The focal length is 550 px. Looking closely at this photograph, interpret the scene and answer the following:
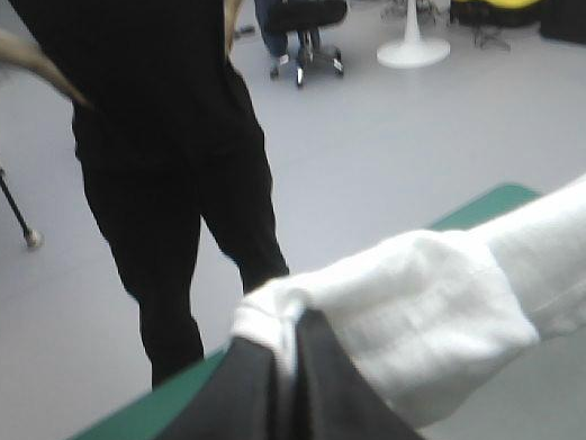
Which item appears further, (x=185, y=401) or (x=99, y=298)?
(x=99, y=298)

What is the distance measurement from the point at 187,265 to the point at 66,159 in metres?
2.114

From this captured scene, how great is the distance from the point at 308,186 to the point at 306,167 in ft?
0.480

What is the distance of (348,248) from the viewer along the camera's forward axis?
1.867 meters

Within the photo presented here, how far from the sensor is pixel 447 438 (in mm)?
634

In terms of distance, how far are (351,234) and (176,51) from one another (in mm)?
1205

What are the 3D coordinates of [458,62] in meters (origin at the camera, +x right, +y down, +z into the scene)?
(0.853, -0.815, 2.874)

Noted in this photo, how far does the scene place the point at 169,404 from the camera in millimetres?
751

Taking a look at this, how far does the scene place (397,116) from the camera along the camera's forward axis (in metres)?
2.527

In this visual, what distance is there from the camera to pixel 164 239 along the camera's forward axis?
3.443 ft

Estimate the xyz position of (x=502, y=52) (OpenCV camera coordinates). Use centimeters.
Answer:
(107.6, -86.6, 287.6)

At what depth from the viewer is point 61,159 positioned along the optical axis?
2.963 m

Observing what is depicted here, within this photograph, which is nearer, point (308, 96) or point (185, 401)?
point (185, 401)

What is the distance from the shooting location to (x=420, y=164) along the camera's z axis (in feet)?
7.160

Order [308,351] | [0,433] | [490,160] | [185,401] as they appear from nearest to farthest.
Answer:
[308,351], [185,401], [0,433], [490,160]

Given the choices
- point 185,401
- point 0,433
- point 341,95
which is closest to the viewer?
point 185,401

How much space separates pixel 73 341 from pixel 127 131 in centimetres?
120.5

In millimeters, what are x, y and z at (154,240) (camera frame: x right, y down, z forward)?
(-259, 38, 1040)

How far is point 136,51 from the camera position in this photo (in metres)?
0.789

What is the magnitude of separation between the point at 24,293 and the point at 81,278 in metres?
0.218

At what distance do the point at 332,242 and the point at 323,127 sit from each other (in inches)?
32.65

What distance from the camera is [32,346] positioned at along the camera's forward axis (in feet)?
6.153
